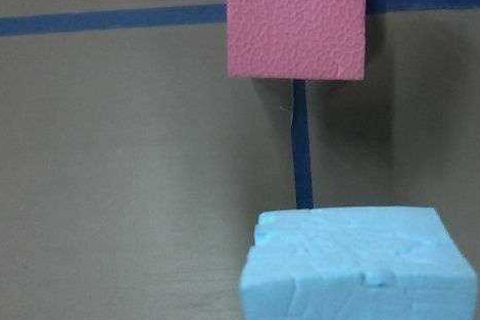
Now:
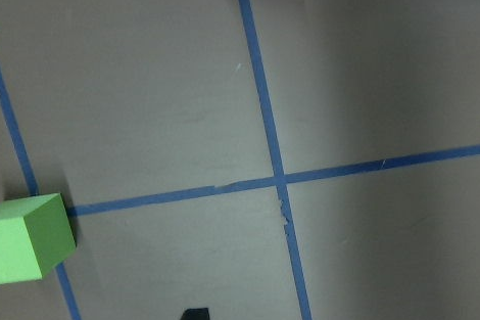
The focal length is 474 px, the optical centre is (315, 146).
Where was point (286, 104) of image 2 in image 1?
hidden
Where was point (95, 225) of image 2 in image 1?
out of view
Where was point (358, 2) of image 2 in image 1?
[478, 150]
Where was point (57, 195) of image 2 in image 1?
out of view
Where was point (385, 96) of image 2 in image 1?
out of view
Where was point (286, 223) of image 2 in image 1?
out of view
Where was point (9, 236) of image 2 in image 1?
out of view
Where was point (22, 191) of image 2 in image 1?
out of view
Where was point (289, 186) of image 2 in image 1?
out of view
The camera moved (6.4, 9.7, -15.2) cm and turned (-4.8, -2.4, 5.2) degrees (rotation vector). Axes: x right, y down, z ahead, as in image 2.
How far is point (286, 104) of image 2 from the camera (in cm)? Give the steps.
Same point in image 1: hidden, so can't triangulate
Depth ~ 43.6 cm
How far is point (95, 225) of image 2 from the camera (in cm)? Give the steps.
Same point in image 1: out of view, so can't triangulate
Depth ~ 46.9 cm
